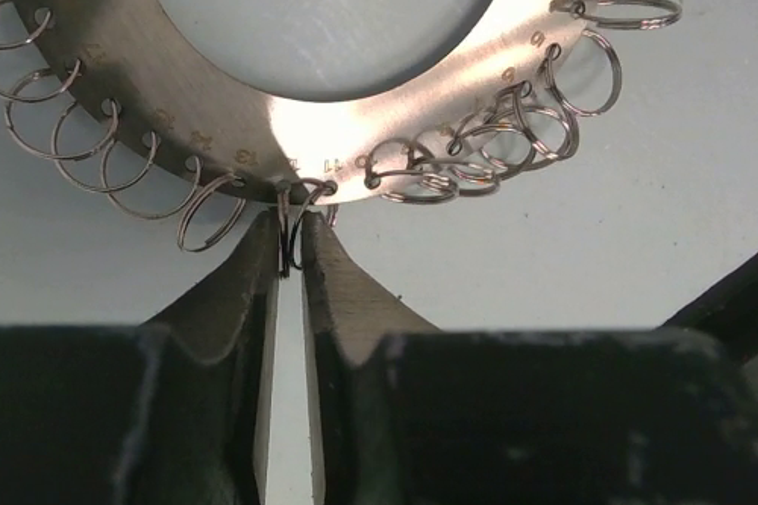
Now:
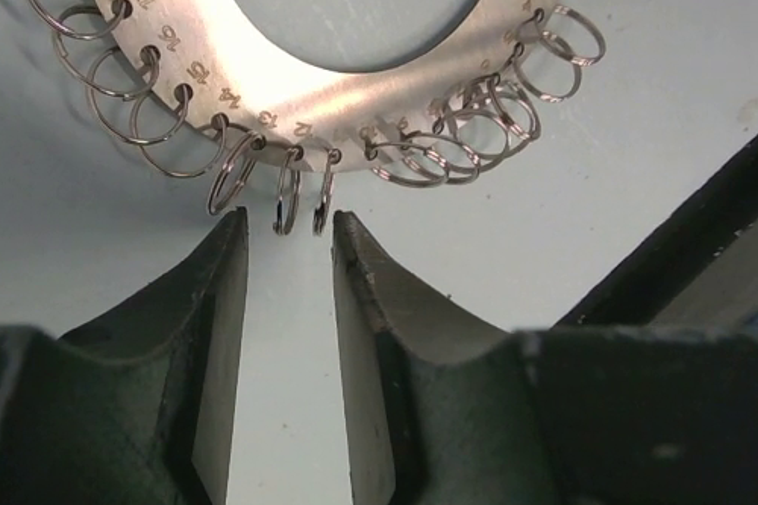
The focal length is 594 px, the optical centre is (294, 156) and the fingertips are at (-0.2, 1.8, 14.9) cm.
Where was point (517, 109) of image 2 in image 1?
[549, 124]
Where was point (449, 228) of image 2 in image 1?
[478, 248]
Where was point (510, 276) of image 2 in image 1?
[563, 296]
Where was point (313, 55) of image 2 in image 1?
[288, 87]
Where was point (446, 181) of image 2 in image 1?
[459, 193]
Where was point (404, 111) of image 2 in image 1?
[407, 134]
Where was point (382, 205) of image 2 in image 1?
[390, 229]
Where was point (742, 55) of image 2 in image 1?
out of view
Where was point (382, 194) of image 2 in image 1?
[388, 217]
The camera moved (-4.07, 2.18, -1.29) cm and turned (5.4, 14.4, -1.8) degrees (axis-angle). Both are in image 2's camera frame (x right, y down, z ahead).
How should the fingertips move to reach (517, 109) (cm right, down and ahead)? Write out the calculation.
Same point in image 1: (549, 124)
Lens distortion: small
With the camera's turn undone = (549, 124) rotated by (-5.4, -14.4, 1.8) degrees = (386, 186)
Disparity in x = 386 - 517 = -131 px
Pixels from centre = 386 - 294 = 92 px
Depth = (focal length * move right - pixels from centre * move ahead) / disparity = (594 * (-4.07) - 92 * (-1.29)) / (-131) = (-2417.58 - (-118.68)) / (-131) = -2298.9 / (-131) = 17.5 cm
Right of the camera = (x - centre x) * depth / focal length = (517 - 294) * 17.5 / 594 = 6.6 cm
Down from the camera = (y - centre y) * depth / focal length = (109 - 156) * 17.5 / 594 = -1.4 cm
Offset = (right, down, depth) - fingertips = (6.6, -1.4, 17.5) - (-0.2, 1.8, 14.9) = (6.8, -3.2, 2.6) cm
Between the fingers? no
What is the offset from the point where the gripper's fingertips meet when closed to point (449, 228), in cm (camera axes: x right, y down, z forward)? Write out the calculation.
Same point in image 1: (478, 248)
Lens distortion: small
With the camera's turn undone = (478, 248) rotated by (-5.4, -14.4, 1.8) degrees = (321, 305)
Disparity in x = 321 - 449 = -128 px
Pixels from centre = 321 - 294 = 27 px
Depth = (focal length * move right - pixels from centre * move ahead) / disparity = (594 * (-4.07) - 27 * (-1.29)) / (-128) = (-2417.58 - (-34.83)) / (-128) = -2382.75 / (-128) = 18.6 cm
Right of the camera = (x - centre x) * depth / focal length = (449 - 294) * 18.6 / 594 = 4.9 cm
Down from the camera = (y - centre y) * depth / focal length = (228 - 156) * 18.6 / 594 = 2.3 cm
Offset = (right, down, depth) - fingertips = (4.9, 2.3, 18.6) - (-0.2, 1.8, 14.9) = (5.1, 0.5, 3.7) cm
Between the fingers? no
